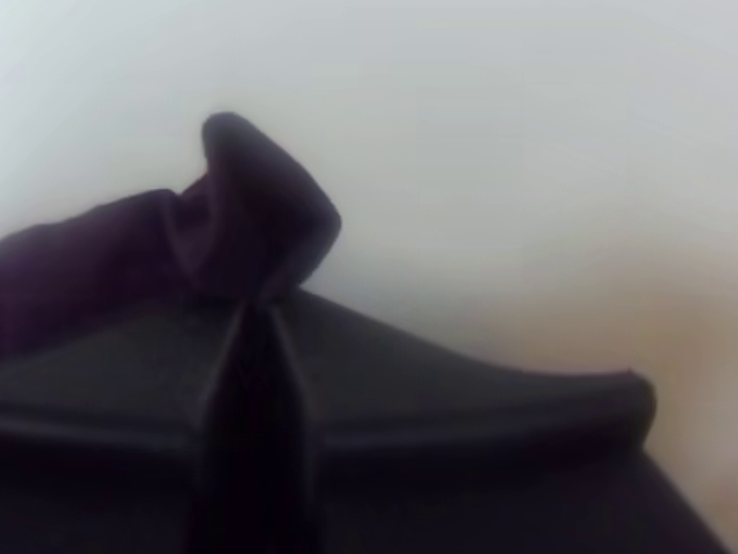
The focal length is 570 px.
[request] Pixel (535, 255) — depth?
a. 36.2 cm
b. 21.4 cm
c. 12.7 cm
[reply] a. 36.2 cm
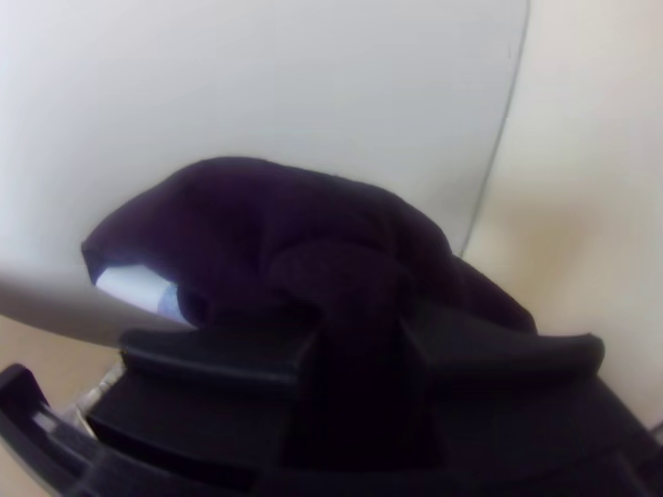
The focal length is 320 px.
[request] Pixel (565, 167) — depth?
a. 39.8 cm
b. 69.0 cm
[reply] a. 39.8 cm
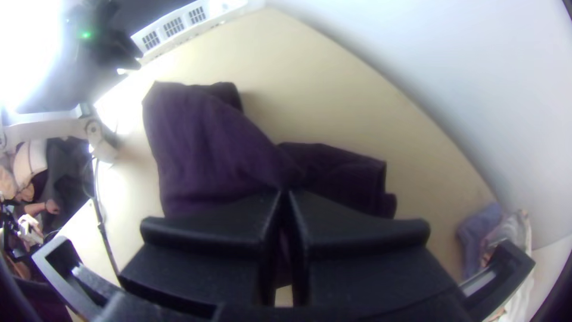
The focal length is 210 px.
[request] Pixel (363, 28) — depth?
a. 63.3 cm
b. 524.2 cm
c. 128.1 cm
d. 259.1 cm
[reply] a. 63.3 cm
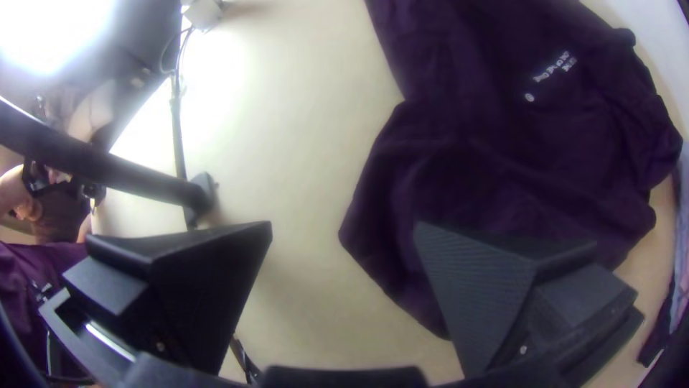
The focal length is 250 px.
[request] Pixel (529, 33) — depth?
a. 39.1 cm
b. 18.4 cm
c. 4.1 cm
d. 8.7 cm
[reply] b. 18.4 cm
